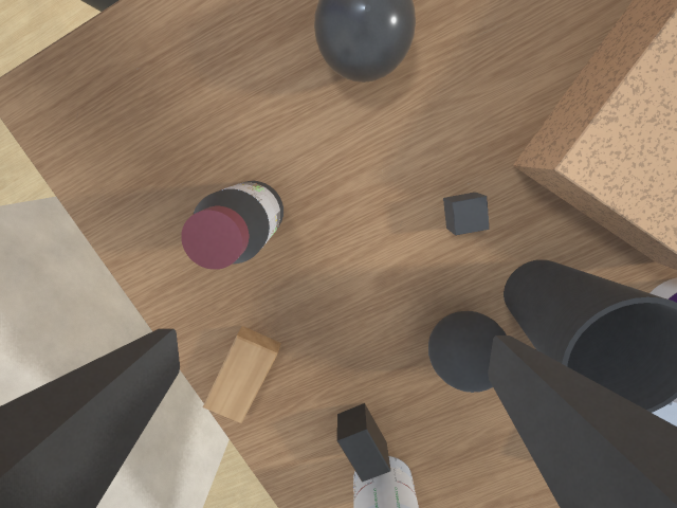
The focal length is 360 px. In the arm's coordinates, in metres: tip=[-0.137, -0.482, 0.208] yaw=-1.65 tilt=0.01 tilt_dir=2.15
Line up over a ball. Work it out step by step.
Ball: at (463, 349)
Where the gripper would land: (339, 241)
Error right in the picture ≈ 0.084 m
Error up in the picture ≈ -0.059 m
Picture right, in the arm's axes = (cos(yaw), sin(yaw)) = (cos(-1.65), sin(-1.65)) = (-0.079, -0.997)
Picture up, in the arm's axes = (-sin(yaw), cos(yaw)) = (0.997, -0.079)
Move = error right × picture right + error up × picture up = 0.084 × (-0.079, -0.997) + (-0.059) × (0.997, -0.079) = (-0.065, -0.079) m
Target = tip + move = (-0.137, -0.482) + (-0.065, -0.079) = (-0.202, -0.561) m
Distance to move = √((-0.065)² + (-0.079)²) = 0.102 m
Lined up before the move (within 0.02 m)? 0.102 ≥ 0.02, so no
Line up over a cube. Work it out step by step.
Cube: at (467, 213)
Where the gripper would land: (339, 241)
Error right in the picture ≈ 0.084 m
Error up in the picture ≈ 0.027 m
Picture right, in the arm's axes = (cos(yaw), sin(yaw)) = (cos(-1.65), sin(-1.65)) = (-0.079, -0.997)
Picture up, in the arm's axes = (-sin(yaw), cos(yaw)) = (0.997, -0.079)
Move = error right × picture right + error up × picture up = 0.084 × (-0.079, -0.997) + 0.027 × (0.997, -0.079) = (0.020, -0.086) m
Target = tip + move = (-0.137, -0.482) + (0.020, -0.086) = (-0.117, -0.568) m
Distance to move = √(0.020² + (-0.086)²) = 0.088 m
Lined up before the move (within 0.02 m)? 0.088 ≥ 0.02, so no
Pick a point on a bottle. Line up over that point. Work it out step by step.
Bottle: at (232, 224)
Where the gripper would land: (339, 241)
Error right in the picture ≈ -0.051 m
Error up in the picture ≈ 0.029 m
Picture right, in the arm's axes = (cos(yaw), sin(yaw)) = (cos(-1.65), sin(-1.65)) = (-0.079, -0.997)
Picture up, in the arm's axes = (-sin(yaw), cos(yaw)) = (0.997, -0.079)
Move = error right × picture right + error up × picture up = -0.051 × (-0.079, -0.997) + 0.029 × (0.997, -0.079) = (0.033, 0.049) m
Target = tip + move = (-0.137, -0.482) + (0.033, 0.049) = (-0.104, -0.433) m
Distance to move = √(0.033² + 0.049²) = 0.059 m
Lined up before the move (within 0.02 m)? 0.059 ≥ 0.02, so no
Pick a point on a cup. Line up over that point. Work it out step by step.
Cup: at (613, 342)
Where the gripper would land: (339, 241)
Error right in the picture ≈ 0.177 m
Error up in the picture ≈ -0.049 m
Picture right, in the arm's axes = (cos(yaw), sin(yaw)) = (cos(-1.65), sin(-1.65)) = (-0.079, -0.997)
Picture up, in the arm's axes = (-sin(yaw), cos(yaw)) = (0.997, -0.079)
Move = error right × picture right + error up × picture up = 0.177 × (-0.079, -0.997) + (-0.049) × (0.997, -0.079) = (-0.063, -0.173) m
Target = tip + move = (-0.137, -0.482) + (-0.063, -0.173) = (-0.200, -0.655) m
Distance to move = √((-0.063)² + (-0.173)²) = 0.184 m
Lined up before the move (within 0.02 m)? 0.184 ≥ 0.02, so no
